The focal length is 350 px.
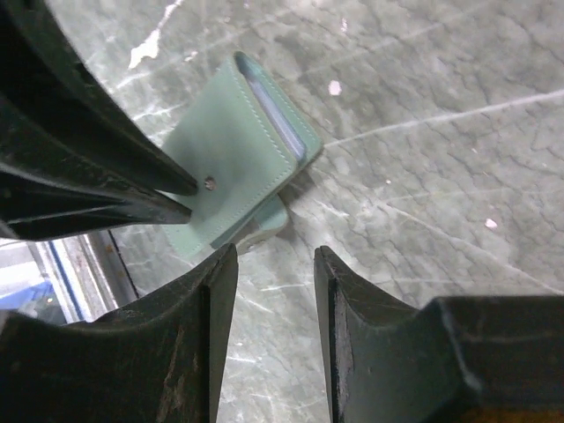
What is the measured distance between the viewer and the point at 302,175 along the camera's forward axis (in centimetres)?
19.3

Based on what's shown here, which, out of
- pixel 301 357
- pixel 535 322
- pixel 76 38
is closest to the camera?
pixel 535 322

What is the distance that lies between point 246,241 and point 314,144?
0.225ft

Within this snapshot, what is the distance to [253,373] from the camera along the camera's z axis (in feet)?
0.757

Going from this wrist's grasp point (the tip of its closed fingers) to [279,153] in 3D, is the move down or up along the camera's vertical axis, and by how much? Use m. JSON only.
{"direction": "up", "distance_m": 0.043}

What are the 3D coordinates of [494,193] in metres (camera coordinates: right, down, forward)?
(0.088, -0.007, 0.147)

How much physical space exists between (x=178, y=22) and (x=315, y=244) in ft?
0.558

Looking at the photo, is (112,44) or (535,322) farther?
(112,44)

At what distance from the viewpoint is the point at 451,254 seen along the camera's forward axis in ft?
0.522

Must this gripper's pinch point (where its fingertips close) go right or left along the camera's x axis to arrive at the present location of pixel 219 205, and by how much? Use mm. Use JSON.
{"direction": "left", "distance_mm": 35}

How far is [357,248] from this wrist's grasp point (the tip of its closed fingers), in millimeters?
51

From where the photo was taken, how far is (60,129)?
5.68 inches

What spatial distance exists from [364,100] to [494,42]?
5.8 centimetres

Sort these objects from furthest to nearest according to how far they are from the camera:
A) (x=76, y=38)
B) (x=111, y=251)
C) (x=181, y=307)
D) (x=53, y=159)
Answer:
(x=111, y=251)
(x=76, y=38)
(x=53, y=159)
(x=181, y=307)

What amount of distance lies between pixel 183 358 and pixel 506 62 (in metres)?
0.158

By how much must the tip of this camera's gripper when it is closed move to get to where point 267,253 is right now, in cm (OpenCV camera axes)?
(-1.0, 1.0, 6.3)

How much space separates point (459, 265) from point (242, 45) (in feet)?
0.549

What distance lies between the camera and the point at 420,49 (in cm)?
15.5

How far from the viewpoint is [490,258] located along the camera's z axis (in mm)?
151

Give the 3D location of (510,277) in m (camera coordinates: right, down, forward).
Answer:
(0.096, 0.029, 0.148)

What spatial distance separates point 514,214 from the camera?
5.70 inches

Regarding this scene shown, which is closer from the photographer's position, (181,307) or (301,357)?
(181,307)

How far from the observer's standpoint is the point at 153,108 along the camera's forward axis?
0.248m

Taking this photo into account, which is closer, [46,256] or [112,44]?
[112,44]

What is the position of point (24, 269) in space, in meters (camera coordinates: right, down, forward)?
(-0.284, 0.065, 0.368)

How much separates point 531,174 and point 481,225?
1.10 inches

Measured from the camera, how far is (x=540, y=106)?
0.445ft
